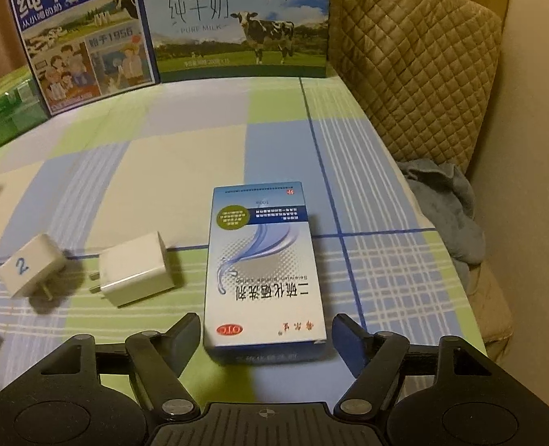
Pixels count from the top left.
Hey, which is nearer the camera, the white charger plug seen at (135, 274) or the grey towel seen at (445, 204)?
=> The white charger plug
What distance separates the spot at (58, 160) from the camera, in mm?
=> 334 mm
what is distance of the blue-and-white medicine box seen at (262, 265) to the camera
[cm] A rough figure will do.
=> 18 cm
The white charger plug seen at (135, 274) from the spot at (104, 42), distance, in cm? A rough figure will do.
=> 41 cm
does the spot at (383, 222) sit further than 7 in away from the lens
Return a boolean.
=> True
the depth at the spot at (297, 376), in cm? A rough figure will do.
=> 17 cm
